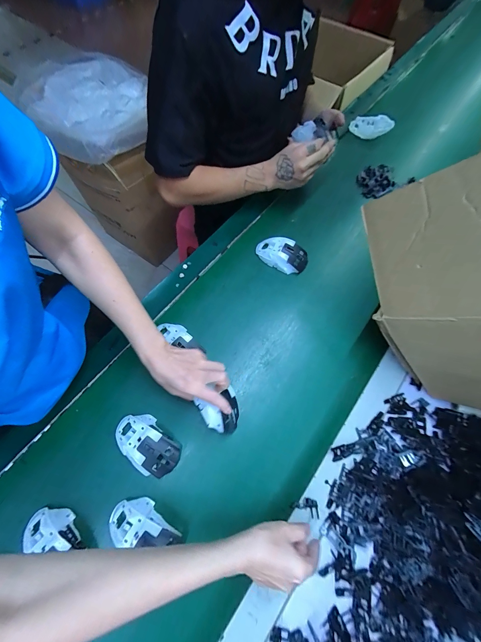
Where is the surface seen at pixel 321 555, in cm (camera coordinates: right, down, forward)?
(11.9, 34.4, 38.2)

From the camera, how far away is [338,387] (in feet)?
1.615

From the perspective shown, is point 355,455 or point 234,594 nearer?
point 355,455

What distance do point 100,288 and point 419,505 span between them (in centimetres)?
56.4

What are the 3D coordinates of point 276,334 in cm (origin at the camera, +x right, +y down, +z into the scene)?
(7.3, 2.8, 52.5)

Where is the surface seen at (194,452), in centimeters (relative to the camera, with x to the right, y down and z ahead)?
(-8.2, 23.7, 46.6)

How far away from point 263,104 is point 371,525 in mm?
781

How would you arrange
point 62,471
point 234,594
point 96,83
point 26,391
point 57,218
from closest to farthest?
point 57,218 < point 26,391 < point 62,471 < point 234,594 < point 96,83

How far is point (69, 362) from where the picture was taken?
41.0 cm

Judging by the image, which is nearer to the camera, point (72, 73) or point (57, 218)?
point (57, 218)

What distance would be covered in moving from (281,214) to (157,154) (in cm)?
31.2

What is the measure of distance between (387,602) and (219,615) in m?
0.319

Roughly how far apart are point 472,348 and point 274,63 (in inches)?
22.04

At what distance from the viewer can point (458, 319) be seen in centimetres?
31.9

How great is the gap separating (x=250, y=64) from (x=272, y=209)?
26.6cm

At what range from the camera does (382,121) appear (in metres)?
0.717

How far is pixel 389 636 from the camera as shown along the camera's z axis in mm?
353

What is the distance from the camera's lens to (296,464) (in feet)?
1.453

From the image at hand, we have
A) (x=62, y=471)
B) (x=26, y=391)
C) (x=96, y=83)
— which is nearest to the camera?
(x=26, y=391)

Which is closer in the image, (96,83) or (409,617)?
(409,617)

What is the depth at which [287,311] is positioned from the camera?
55.1 centimetres

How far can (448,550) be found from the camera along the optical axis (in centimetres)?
37.2

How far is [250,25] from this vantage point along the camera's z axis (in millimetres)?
406
